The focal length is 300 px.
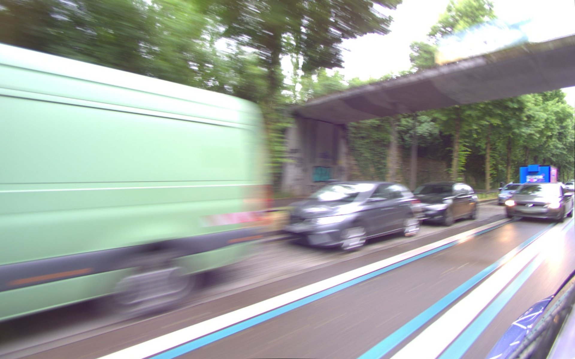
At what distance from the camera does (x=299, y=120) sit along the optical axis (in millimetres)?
16473

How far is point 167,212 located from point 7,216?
1297 millimetres

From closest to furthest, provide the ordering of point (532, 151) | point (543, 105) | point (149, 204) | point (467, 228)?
point (149, 204), point (467, 228), point (543, 105), point (532, 151)

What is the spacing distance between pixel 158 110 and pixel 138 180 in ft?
2.61

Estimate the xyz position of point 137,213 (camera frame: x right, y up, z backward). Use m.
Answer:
(-1.52, -0.38, -3.08)

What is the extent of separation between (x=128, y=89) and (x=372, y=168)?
68.3ft

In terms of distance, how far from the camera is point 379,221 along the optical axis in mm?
6558

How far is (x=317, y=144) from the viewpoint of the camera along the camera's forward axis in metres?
17.2

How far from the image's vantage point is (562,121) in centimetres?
2740

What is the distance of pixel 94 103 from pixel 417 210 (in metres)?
7.51

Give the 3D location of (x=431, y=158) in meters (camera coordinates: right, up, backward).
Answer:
(14.81, 1.69, -29.84)

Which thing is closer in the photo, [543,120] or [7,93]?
[7,93]

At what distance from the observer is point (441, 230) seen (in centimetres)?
858

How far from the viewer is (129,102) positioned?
3.15 meters

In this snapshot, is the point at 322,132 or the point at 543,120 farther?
the point at 543,120

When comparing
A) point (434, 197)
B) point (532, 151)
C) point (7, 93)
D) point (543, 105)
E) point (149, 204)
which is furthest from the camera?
point (532, 151)

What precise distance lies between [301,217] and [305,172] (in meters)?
10.7

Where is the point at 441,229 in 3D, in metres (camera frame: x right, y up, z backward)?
(4.81, -1.55, -9.07)

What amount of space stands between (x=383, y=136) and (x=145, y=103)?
2180 cm

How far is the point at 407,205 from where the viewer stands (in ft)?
24.5

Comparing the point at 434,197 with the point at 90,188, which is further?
the point at 434,197

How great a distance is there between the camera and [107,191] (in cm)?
291

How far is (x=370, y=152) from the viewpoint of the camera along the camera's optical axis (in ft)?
73.1
